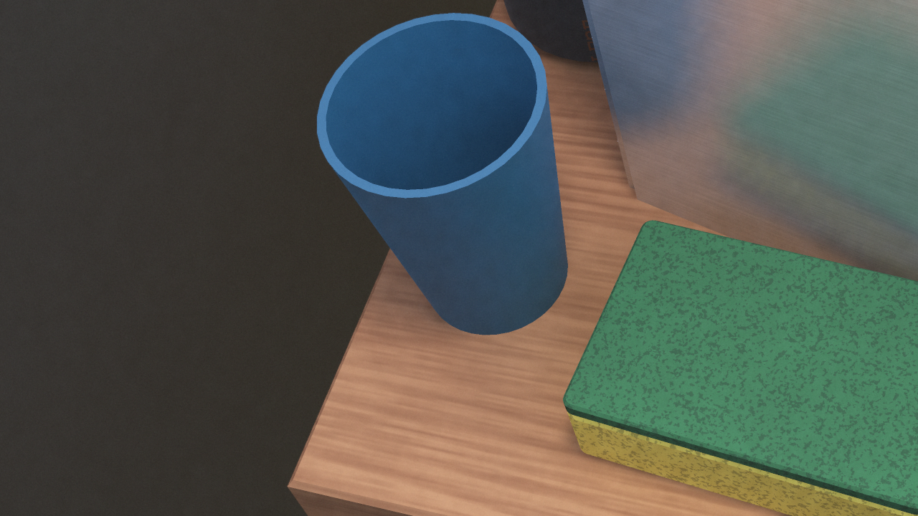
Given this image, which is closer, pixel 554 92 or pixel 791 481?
pixel 791 481

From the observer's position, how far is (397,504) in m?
0.53

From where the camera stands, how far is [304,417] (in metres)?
1.05

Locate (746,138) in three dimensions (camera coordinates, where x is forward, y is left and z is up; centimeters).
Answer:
(50.6, -8.9, 3.7)

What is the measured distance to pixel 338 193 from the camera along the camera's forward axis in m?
1.04

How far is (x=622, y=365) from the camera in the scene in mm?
504

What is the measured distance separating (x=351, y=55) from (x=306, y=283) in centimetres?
51.2

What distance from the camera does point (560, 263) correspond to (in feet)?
1.82

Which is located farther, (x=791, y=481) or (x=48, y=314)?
(x=48, y=314)

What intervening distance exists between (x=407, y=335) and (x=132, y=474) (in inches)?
13.70

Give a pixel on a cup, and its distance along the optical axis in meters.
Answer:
(444, 132), 0.554 meters

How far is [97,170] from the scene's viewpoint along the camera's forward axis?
79.8cm

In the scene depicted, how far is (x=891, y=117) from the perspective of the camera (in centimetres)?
45.3

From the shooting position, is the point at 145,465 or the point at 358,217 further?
the point at 358,217

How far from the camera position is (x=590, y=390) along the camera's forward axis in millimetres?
502

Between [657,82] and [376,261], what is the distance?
615 millimetres

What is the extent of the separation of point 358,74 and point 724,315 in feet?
0.45

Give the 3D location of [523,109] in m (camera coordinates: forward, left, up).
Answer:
(0.532, -0.021, 0.049)
